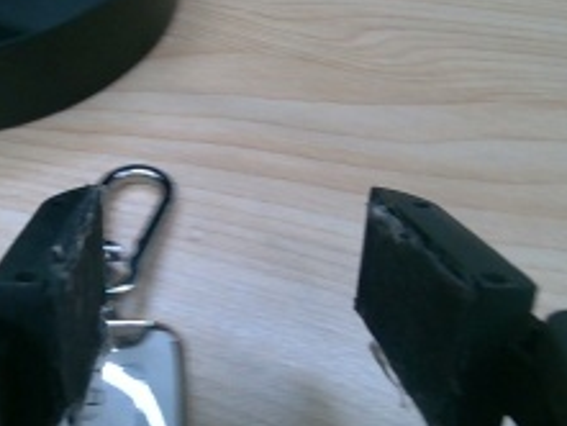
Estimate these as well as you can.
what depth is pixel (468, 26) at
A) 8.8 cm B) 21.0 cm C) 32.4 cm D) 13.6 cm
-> B) 21.0 cm
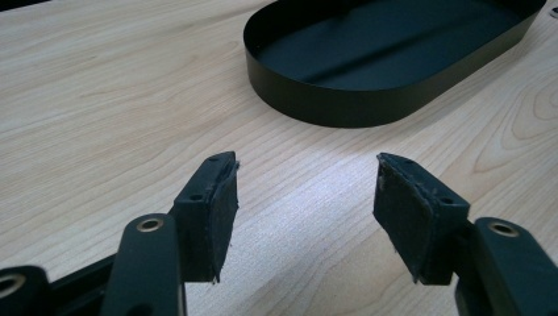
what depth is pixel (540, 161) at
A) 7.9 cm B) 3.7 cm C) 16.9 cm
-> C) 16.9 cm
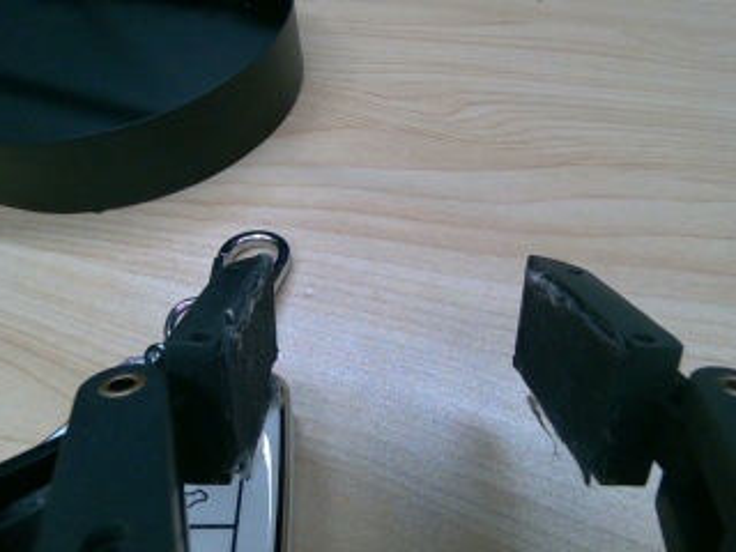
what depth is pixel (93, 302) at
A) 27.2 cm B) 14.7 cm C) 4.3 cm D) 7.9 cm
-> B) 14.7 cm
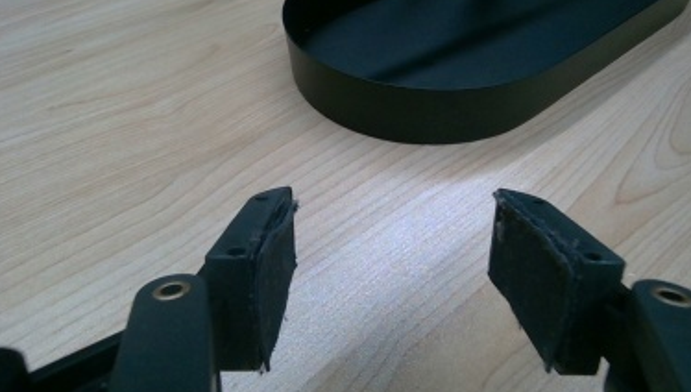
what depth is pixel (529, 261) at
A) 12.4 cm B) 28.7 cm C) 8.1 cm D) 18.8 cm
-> C) 8.1 cm
